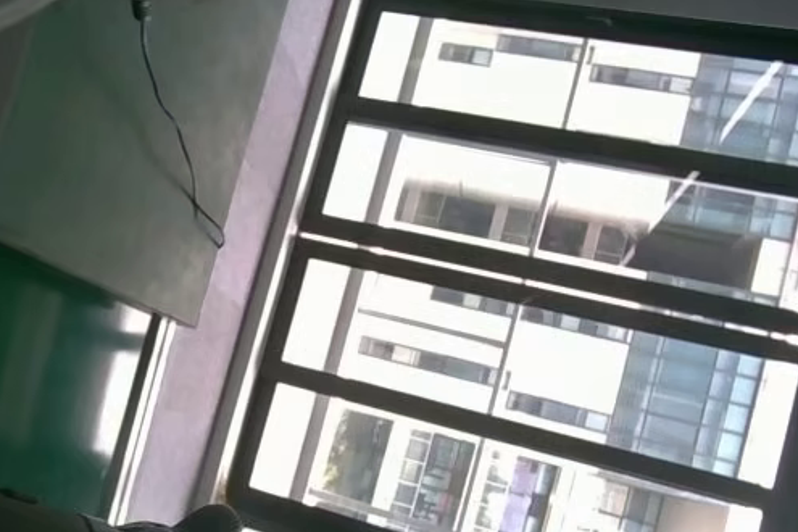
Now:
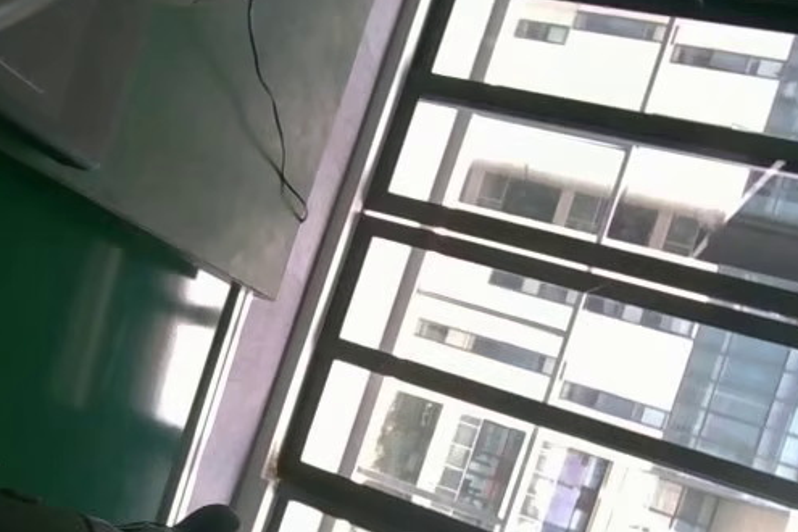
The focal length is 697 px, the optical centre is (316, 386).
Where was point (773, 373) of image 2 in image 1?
[704, 373]
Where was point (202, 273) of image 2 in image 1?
[118, 303]
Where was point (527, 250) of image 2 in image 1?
[463, 266]
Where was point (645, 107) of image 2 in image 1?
[567, 124]
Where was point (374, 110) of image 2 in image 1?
[304, 134]
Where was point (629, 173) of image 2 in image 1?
[556, 187]
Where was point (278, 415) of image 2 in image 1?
[223, 440]
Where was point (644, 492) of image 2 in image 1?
[592, 495]
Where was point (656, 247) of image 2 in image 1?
[588, 257]
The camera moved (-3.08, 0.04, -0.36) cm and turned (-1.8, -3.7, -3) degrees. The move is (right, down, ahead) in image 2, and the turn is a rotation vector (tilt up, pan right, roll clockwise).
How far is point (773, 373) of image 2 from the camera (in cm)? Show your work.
Same point in image 1: (704, 373)
Lens distortion: small
Corrected for the turn = (704, 373) rotated by (1.8, 3.7, 3) degrees = (766, 372)
Parallax in x = 766 - 773 = -7 px, too small to triangulate
Depth: about 217.5 cm
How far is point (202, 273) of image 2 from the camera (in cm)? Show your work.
Same point in image 1: (118, 303)
Lens distortion: small
Corrected for the turn = (118, 303) rotated by (1.8, 3.7, 3) degrees = (170, 273)
Parallax in x = 170 - 202 = -32 px
Pixels from centre = 170 - 316 = -146 px
Depth = (focal length * move right - pixels from centre * move ahead) / parallax = (697 * (-3.08) - (-146) * (-0.36)) / (-32) = (-2146.76 - 52.56) / (-32) = -2199.32 / (-32) = 68.7 cm
